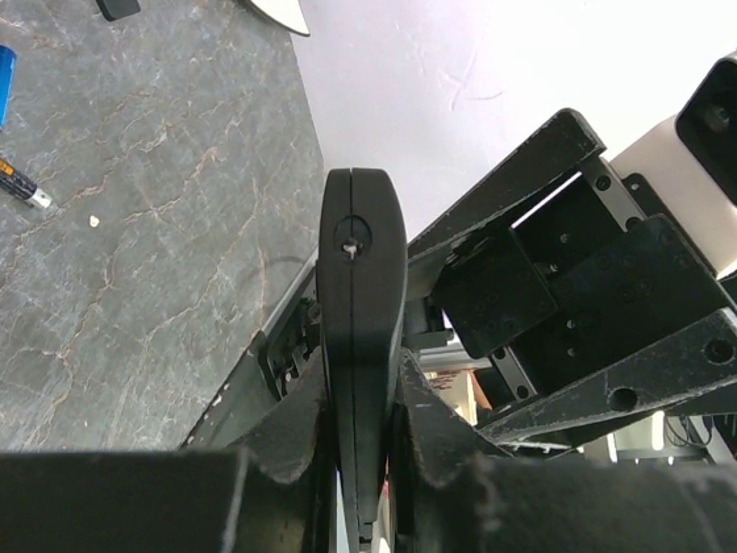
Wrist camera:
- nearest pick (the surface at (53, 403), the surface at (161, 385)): The surface at (53, 403).
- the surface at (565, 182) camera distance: 192 mm.
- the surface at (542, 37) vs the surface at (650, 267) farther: The surface at (542, 37).
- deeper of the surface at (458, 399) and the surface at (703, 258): The surface at (458, 399).
